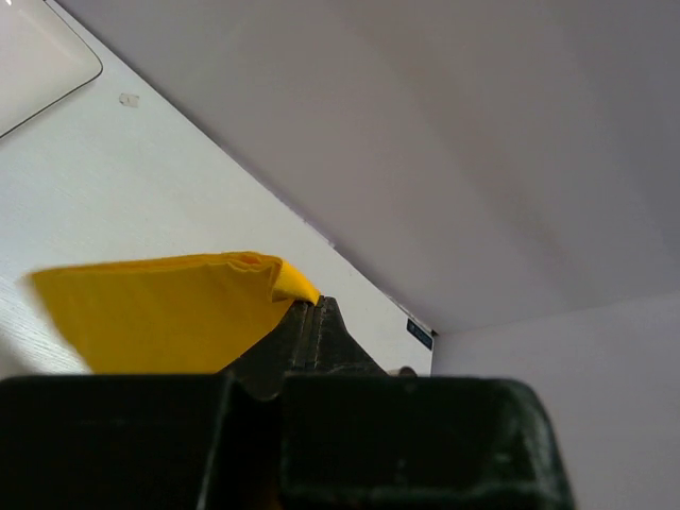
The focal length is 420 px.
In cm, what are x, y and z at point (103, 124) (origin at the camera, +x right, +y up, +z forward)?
(-32.1, 18.9, 58.1)

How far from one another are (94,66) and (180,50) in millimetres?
121

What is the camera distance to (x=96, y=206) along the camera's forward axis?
1.774 feet

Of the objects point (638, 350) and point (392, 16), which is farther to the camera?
point (638, 350)

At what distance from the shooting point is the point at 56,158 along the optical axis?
20.56 inches

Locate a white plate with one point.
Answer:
(32, 64)

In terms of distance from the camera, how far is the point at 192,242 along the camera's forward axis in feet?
2.07

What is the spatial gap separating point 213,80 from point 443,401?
2.262 ft

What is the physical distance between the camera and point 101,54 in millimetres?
612

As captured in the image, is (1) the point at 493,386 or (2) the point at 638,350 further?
(2) the point at 638,350

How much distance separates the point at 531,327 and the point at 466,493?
1006mm

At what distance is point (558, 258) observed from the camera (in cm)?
77.0

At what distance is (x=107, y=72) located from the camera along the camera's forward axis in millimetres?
609

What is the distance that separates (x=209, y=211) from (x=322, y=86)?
0.855 feet

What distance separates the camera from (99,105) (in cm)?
58.4

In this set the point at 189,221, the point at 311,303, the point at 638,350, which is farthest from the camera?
the point at 638,350

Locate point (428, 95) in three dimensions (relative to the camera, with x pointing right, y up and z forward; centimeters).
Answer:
(13.4, 22.7, 57.5)

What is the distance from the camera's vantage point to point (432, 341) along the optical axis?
1.08m
